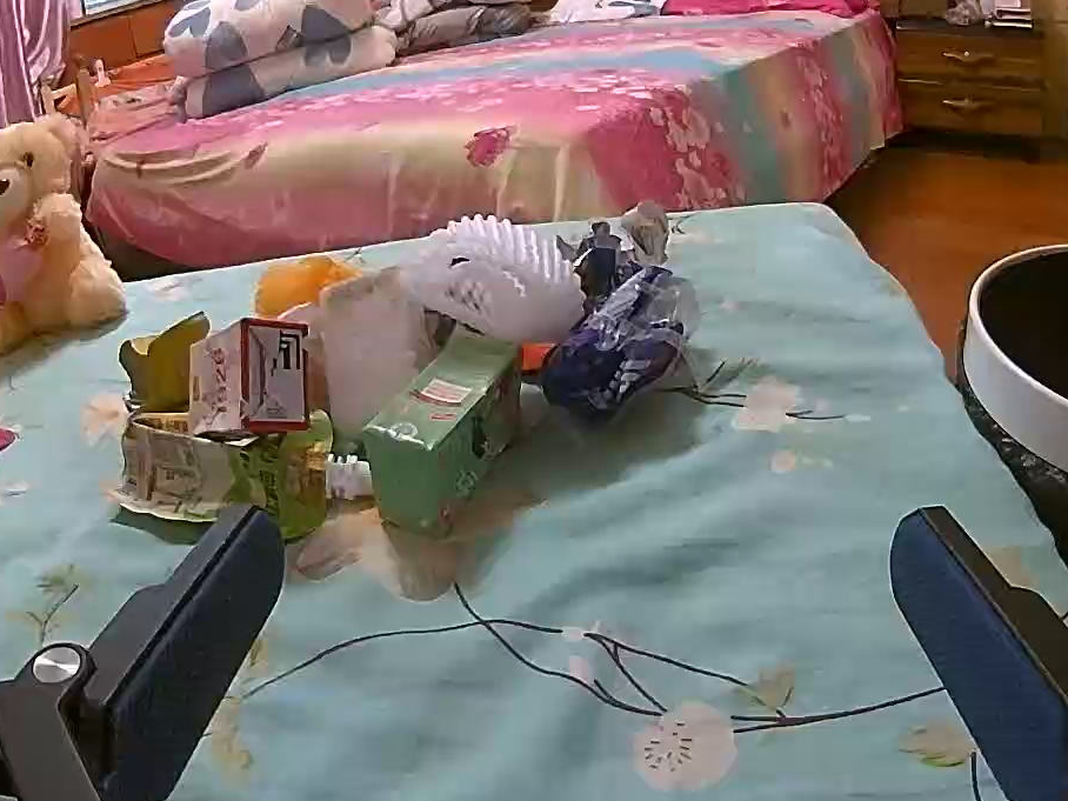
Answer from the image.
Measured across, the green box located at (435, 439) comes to 44 mm.
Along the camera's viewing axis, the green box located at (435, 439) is 253 mm out.
